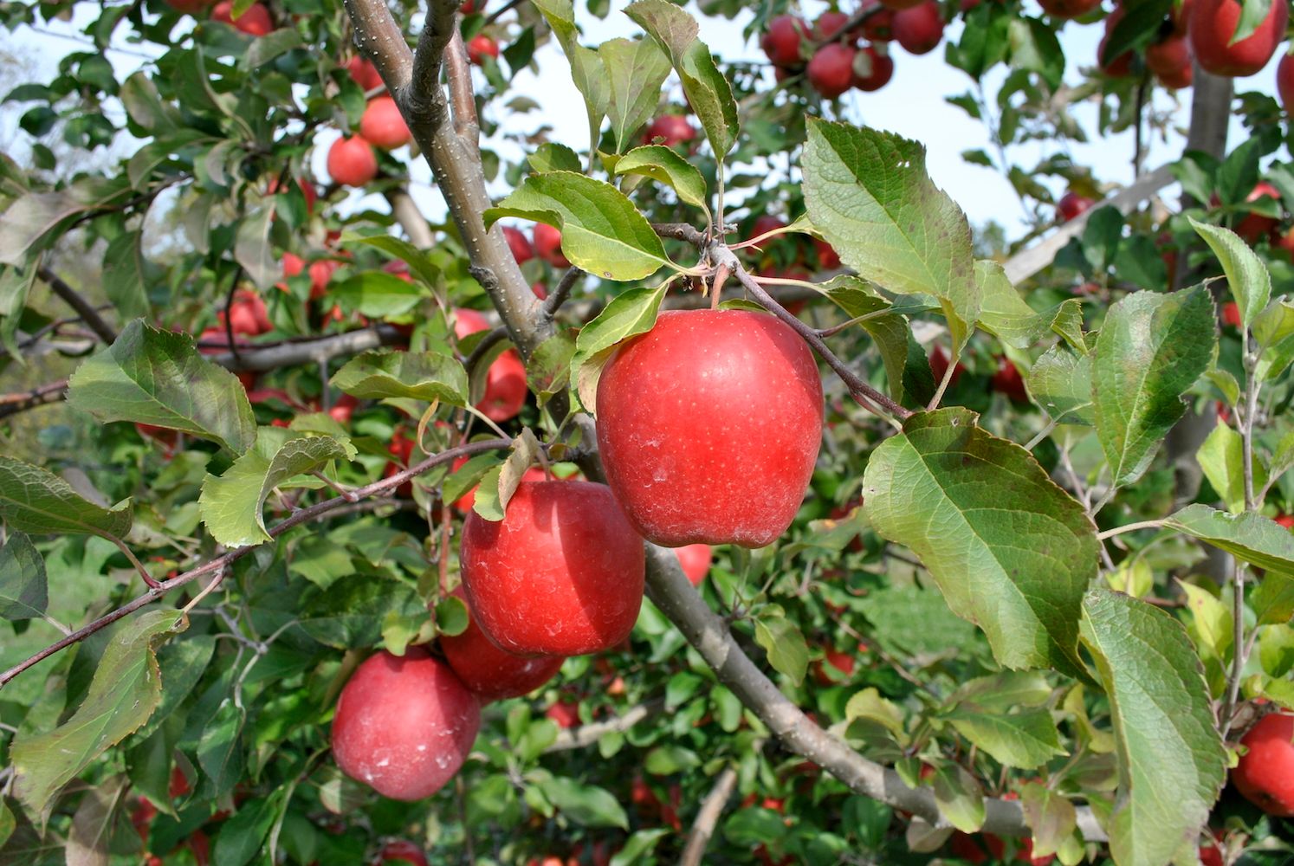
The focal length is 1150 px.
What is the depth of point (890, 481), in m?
0.356
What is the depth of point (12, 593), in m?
0.479
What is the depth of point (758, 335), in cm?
38.6
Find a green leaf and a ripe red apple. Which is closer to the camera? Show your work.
Green leaf: at (987, 533), depth ≈ 33.7 cm
Ripe red apple: at (702, 423), depth ≈ 37.7 cm
Depths: 33.7 < 37.7
Closer: green leaf
